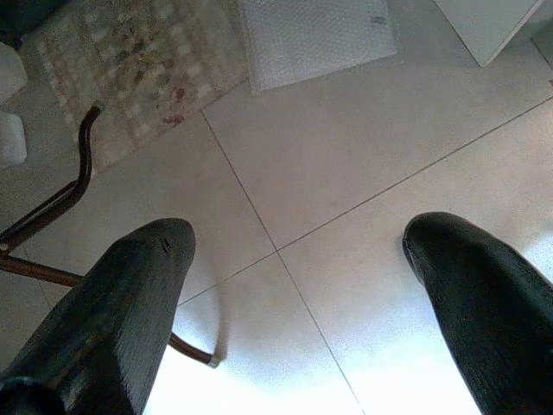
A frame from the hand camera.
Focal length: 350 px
The distance from the camera to the tiled floor at (346, 156) is 61.7 cm.
Depth comparison of point (444, 385) and point (190, 368): the farther is point (190, 368).
Measured from the camera, point (314, 239) is 62.8 cm away.
The image puts point (536, 132) at a depth of 54.9 cm.
Straight-line distance, the tiled floor at (346, 156) to point (444, 385): 40.9 cm.
In camera coordinates, point (374, 310) has a depth of 59.8 cm.
